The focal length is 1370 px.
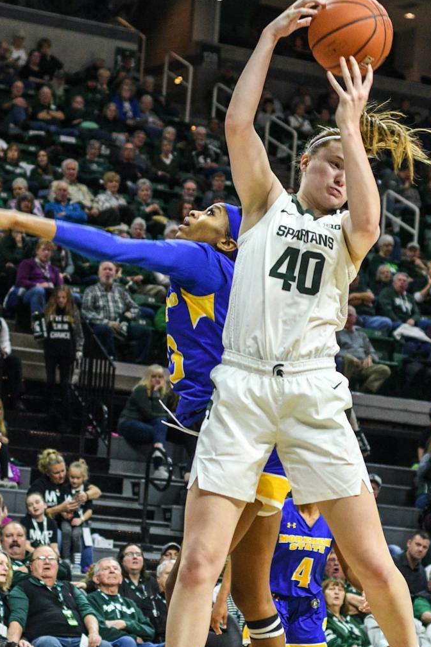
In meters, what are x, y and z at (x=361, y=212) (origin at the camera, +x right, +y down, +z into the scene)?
(0.52, -0.39, 4.83)

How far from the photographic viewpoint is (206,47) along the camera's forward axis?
2410cm

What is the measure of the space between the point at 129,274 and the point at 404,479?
395 centimetres

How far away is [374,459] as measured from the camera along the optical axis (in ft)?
52.0

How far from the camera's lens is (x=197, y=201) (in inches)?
725

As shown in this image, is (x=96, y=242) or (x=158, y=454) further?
(x=158, y=454)

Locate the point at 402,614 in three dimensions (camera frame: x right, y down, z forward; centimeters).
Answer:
(66, 103, 482)

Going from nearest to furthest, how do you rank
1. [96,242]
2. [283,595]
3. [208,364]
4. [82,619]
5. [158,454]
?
1. [96,242]
2. [208,364]
3. [283,595]
4. [82,619]
5. [158,454]

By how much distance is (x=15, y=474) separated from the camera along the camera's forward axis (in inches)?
495

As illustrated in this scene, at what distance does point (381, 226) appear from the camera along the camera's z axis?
20.4 metres

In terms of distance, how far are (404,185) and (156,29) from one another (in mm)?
7335

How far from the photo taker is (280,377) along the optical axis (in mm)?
4804

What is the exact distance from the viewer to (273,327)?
191 inches

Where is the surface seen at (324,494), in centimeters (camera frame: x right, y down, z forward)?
(38, 59, 475)

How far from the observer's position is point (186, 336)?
19.0ft

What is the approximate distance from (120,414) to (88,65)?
976 cm

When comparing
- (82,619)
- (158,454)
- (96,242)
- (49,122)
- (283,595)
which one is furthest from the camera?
(49,122)

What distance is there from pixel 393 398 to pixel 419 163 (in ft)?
27.6

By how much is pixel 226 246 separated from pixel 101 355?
8285 millimetres

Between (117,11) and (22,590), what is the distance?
16.7 meters

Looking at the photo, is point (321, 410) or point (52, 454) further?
point (52, 454)

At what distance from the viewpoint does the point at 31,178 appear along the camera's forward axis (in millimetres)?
17112

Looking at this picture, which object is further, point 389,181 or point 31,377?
point 389,181
